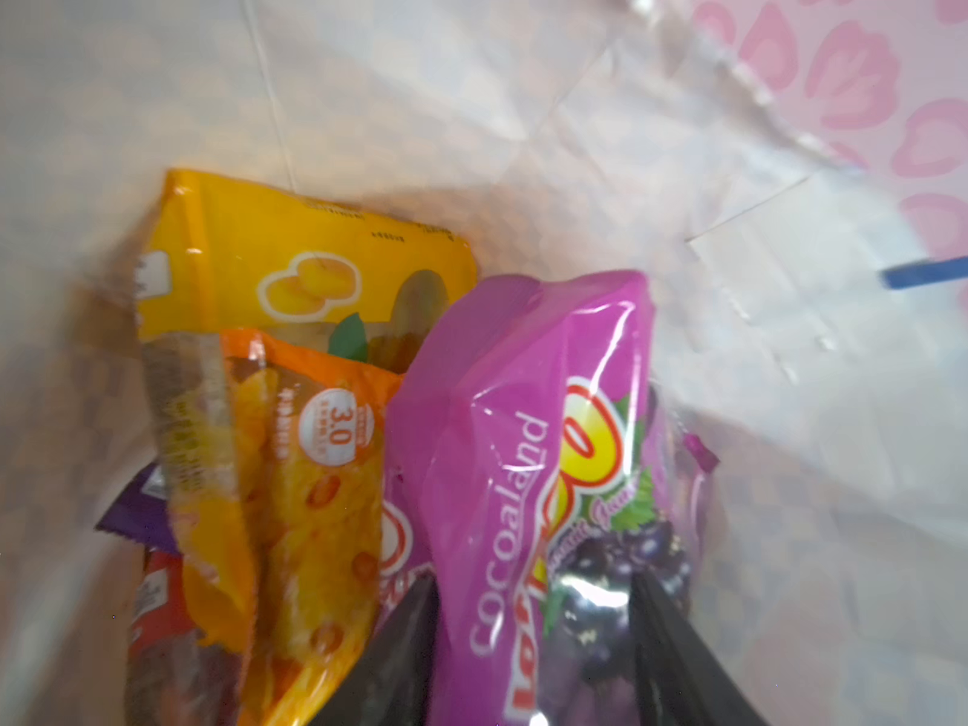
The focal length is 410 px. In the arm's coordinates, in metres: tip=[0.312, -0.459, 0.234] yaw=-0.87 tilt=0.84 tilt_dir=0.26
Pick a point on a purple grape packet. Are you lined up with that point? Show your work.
Purple grape packet: at (134, 518)
Spot straight below the gripper: (529, 597)
Error right in the image: about -0.108 m
Error up in the image: about 0.014 m
Image right, in the arm's axes = (cos(yaw), sin(yaw)) = (cos(-0.87), sin(-0.87)) = (0.645, -0.764)
Image up, in the arm's axes = (-sin(yaw), cos(yaw)) = (0.764, 0.645)
Move = error right * image right + error up * image up = -0.108 * (0.645, -0.764) + 0.014 * (0.764, 0.645) = (-0.059, 0.092) m
New position = tip + move = (0.312, -0.459) + (-0.059, 0.092) = (0.253, -0.367) m
Length of the move = sqrt((-0.059)^2 + 0.092^2) = 0.109 m
Lined up (within 0.02 m)? 0.109 >= 0.02, so no
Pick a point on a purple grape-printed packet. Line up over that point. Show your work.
Purple grape-printed packet: at (542, 495)
Spot straight below the gripper: (529, 597)
Error right in the image: about -0.005 m (as if seen from straight overhead; perspective puts the point's pixel right of the landing spot)
Error up in the image: about 0.021 m
Image right, in the arm's axes = (cos(yaw), sin(yaw)) = (cos(-0.87), sin(-0.87)) = (0.645, -0.764)
Image up, in the arm's axes = (-sin(yaw), cos(yaw)) = (0.764, 0.645)
Move = error right * image right + error up * image up = -0.005 * (0.645, -0.764) + 0.021 * (0.764, 0.645) = (0.013, 0.017) m
New position = tip + move = (0.312, -0.459) + (0.013, 0.017) = (0.325, -0.442) m
Length of the move = sqrt(0.013^2 + 0.017^2) = 0.021 m
Lined up already (within 0.02 m)? 0.021 >= 0.02, so no
